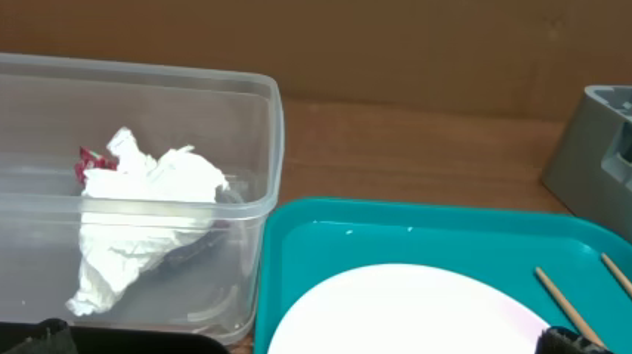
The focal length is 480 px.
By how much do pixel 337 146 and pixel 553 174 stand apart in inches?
8.75

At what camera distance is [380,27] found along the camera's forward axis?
57.4 cm

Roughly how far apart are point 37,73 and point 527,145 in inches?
20.29

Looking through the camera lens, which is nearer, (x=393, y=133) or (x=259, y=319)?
(x=259, y=319)

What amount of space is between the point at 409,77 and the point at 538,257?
29.7 centimetres

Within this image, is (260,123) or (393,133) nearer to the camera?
(260,123)

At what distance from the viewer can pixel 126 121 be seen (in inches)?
15.15

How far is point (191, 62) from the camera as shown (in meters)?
0.593

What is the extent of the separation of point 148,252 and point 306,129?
0.946ft

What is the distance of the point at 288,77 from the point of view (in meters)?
0.605

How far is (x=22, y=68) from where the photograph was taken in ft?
1.167

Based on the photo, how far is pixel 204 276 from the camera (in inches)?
11.26

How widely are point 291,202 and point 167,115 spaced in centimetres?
12.2

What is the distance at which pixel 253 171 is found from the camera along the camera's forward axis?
401mm

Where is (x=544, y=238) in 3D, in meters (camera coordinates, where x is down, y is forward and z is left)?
(0.053, 0.413, -0.195)

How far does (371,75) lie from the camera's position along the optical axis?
60.6cm

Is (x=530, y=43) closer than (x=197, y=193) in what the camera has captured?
No

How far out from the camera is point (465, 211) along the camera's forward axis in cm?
40.6

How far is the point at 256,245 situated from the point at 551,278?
9.75 inches

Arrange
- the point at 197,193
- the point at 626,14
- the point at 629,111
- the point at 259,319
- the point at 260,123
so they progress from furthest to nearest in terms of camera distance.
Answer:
the point at 626,14 → the point at 629,111 → the point at 260,123 → the point at 197,193 → the point at 259,319

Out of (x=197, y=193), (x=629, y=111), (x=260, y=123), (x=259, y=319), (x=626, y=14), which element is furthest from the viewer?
(x=626, y=14)

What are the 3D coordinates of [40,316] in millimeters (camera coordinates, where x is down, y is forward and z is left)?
(84, 283, 166)

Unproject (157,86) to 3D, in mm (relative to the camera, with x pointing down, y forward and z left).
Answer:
(-70, 369, 123)
